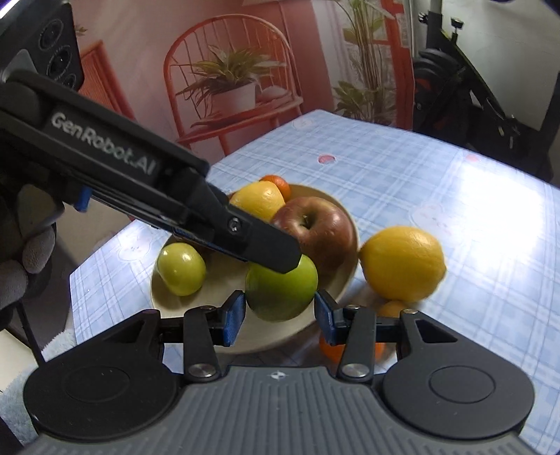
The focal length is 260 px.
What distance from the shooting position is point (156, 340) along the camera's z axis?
2.95 inches

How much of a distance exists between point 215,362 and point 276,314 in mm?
76

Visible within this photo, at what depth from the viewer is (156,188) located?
2.86 inches

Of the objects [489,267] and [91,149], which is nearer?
[91,149]

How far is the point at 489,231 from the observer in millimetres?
208

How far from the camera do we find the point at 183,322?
89mm

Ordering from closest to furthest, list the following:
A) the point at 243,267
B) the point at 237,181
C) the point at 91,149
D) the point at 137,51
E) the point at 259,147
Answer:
the point at 91,149, the point at 243,267, the point at 237,181, the point at 259,147, the point at 137,51

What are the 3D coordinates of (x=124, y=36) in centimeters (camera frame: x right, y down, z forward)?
(-44.9, -56.7, 49.7)

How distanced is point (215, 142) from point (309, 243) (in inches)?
29.07

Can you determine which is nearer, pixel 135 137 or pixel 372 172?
pixel 135 137

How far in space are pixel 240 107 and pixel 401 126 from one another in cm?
67.7

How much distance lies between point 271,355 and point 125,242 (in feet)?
0.95

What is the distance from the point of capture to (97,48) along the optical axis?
0.48 m

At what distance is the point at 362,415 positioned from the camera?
0.143ft

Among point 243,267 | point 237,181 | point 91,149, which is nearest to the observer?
point 91,149

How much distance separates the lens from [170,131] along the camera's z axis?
29.17 inches

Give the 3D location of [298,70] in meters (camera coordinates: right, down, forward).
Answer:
(0.063, -0.532, 0.743)

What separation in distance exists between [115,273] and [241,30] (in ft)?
2.42

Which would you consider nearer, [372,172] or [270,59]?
[372,172]

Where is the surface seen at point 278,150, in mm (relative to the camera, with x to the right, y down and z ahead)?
(-1, -139, 433)

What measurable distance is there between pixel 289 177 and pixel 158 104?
588mm

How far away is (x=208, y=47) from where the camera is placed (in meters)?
0.62

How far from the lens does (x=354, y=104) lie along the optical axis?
858 millimetres
